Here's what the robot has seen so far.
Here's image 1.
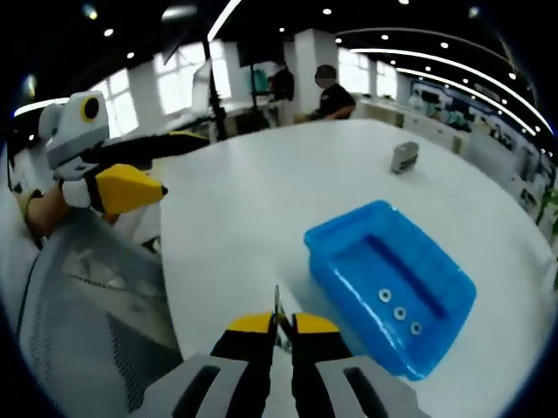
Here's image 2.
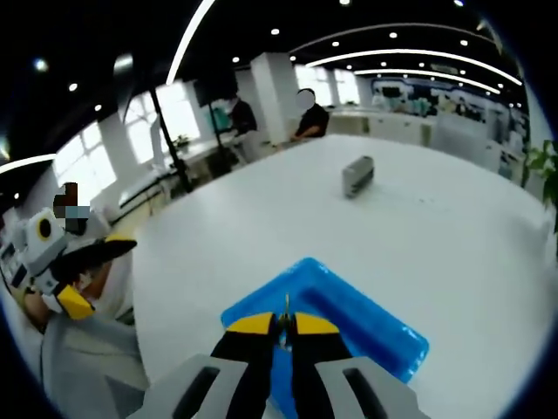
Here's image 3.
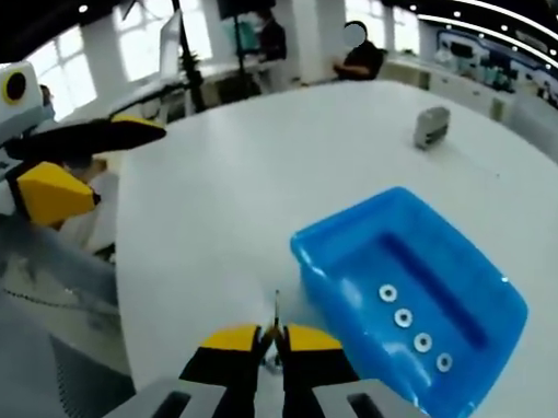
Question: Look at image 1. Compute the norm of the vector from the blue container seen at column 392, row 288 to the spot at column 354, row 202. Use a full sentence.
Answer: The blue container seen at column 392, row 288 and the spot at column 354, row 202 are 166 millimetres apart.

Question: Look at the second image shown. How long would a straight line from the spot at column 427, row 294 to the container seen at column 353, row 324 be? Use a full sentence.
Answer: In the real scene, the spot at column 427, row 294 and the container seen at column 353, row 324 are separated by 115 millimetres, point to point.

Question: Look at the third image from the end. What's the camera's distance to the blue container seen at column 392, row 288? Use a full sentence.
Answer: By my estimate, the blue container seen at column 392, row 288 is 171 millimetres from the camera.

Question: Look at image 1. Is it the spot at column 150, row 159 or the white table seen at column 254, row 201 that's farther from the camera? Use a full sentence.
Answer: Of the spot at column 150, row 159 and the white table seen at column 254, row 201, the one sitting further away is the white table seen at column 254, row 201.

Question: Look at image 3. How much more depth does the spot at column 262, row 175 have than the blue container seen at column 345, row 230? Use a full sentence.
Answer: Behind the blue container seen at column 345, row 230, at a greater camera distance, sits the spot at column 262, row 175, by 146 millimetres.

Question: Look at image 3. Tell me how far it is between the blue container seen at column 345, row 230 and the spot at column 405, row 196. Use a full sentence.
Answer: The Euclidean distance from the blue container seen at column 345, row 230 to the spot at column 405, row 196 measures 66 millimetres.

